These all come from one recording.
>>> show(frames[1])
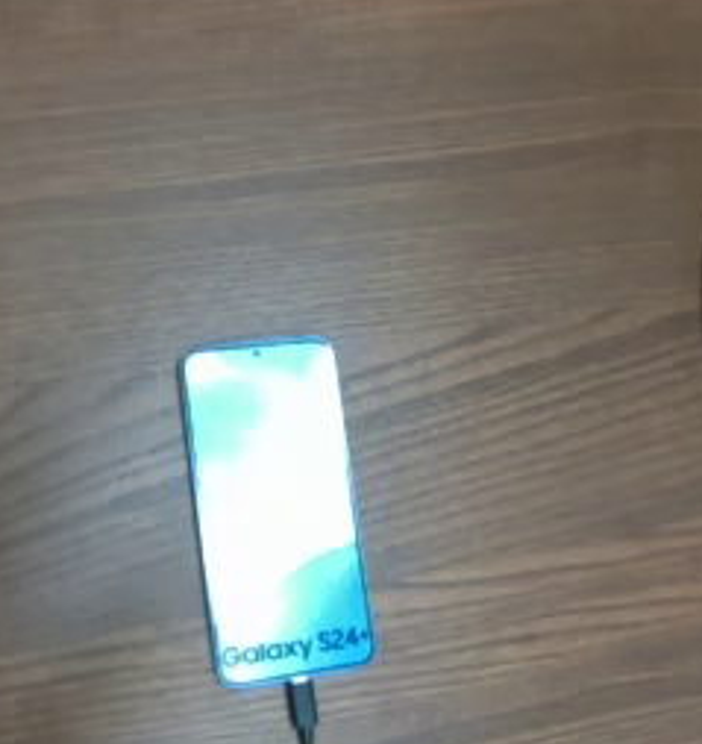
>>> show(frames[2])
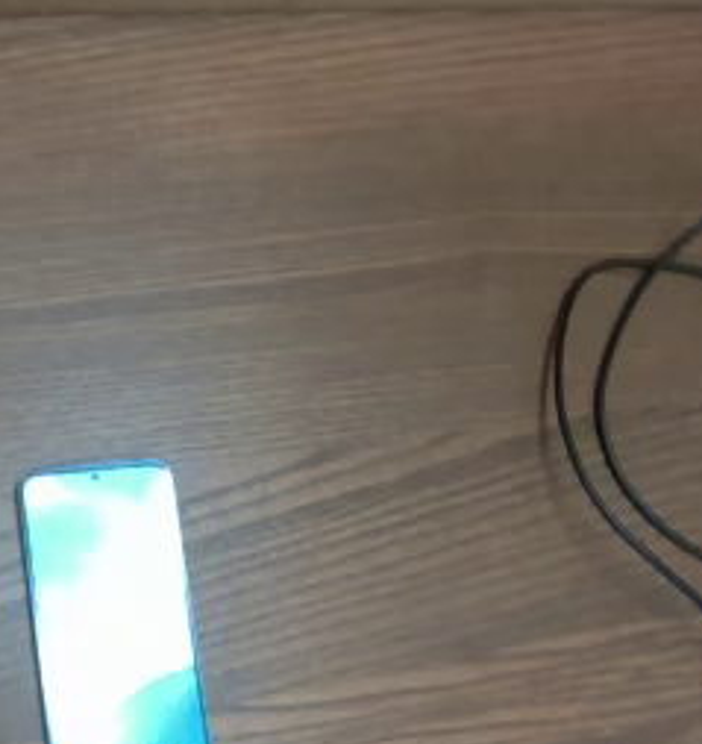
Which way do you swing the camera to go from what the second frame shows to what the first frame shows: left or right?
left
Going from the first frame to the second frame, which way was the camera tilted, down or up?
up
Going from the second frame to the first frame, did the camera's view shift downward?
yes
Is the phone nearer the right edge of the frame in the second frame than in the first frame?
no
